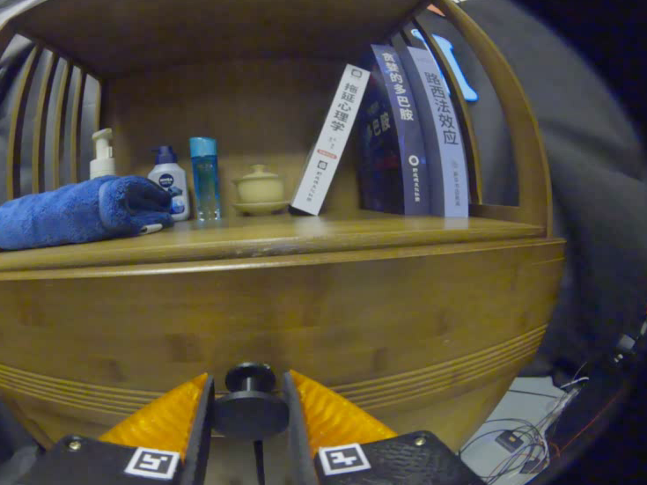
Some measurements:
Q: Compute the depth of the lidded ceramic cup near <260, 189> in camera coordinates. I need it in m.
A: 0.386 meters
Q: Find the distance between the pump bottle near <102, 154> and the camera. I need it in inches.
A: 12.8 inches
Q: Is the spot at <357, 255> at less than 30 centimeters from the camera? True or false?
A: true
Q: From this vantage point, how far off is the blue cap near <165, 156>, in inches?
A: 14.9 inches
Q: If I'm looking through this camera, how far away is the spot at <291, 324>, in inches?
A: 6.1 inches
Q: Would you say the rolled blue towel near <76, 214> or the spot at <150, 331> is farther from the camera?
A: the rolled blue towel near <76, 214>
